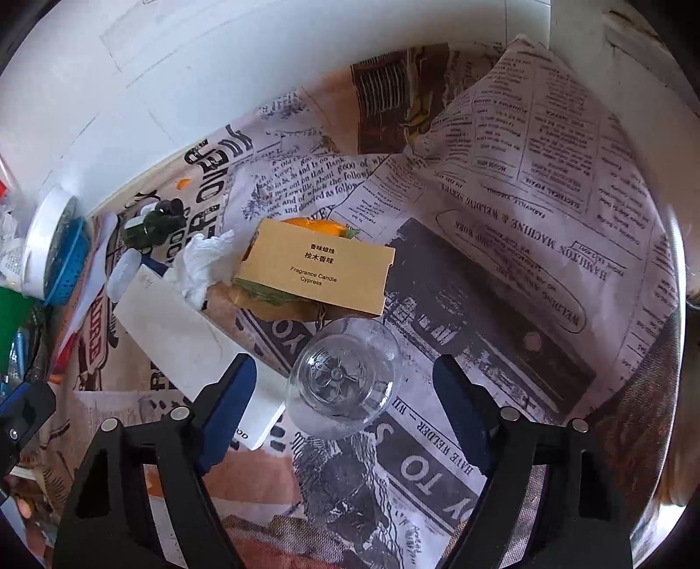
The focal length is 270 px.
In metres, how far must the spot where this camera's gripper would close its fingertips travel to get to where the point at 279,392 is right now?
0.042

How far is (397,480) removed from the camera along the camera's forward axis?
0.379ft

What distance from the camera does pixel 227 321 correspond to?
182 mm

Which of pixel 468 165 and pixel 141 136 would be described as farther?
pixel 141 136

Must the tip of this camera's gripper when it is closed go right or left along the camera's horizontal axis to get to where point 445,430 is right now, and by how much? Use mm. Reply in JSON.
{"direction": "right", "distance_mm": 54}

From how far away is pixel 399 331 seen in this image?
15.2 centimetres

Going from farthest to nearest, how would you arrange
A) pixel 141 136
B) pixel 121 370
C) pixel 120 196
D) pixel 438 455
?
1. pixel 120 196
2. pixel 141 136
3. pixel 121 370
4. pixel 438 455

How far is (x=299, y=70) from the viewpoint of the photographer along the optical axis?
208 mm

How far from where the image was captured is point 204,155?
0.262 meters

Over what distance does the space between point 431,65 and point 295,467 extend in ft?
1.184

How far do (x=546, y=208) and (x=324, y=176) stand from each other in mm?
176

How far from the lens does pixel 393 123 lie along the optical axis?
0.763ft

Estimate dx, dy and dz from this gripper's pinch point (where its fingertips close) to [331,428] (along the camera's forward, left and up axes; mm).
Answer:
(-18, 6, -27)

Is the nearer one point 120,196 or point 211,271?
point 211,271

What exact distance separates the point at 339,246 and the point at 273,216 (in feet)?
0.341

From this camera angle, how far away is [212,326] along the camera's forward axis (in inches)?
5.89

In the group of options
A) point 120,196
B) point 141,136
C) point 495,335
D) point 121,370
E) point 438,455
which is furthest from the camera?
point 120,196

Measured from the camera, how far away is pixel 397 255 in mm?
173

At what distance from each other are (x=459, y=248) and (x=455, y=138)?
8.1 cm

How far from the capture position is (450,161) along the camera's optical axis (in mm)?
164

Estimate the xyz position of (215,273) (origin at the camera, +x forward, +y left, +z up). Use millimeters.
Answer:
(185, 94, 11)

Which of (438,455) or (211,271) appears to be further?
(211,271)

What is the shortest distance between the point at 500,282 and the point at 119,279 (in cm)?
30.1

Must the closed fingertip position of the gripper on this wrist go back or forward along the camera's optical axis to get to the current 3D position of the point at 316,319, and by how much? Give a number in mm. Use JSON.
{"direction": "forward", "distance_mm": 36}

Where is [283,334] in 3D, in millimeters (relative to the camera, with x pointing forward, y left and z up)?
(169, 38, -29)

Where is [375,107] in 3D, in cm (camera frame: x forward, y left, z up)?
(23.7, -3.5, 19.2)

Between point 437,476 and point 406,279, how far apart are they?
0.119m
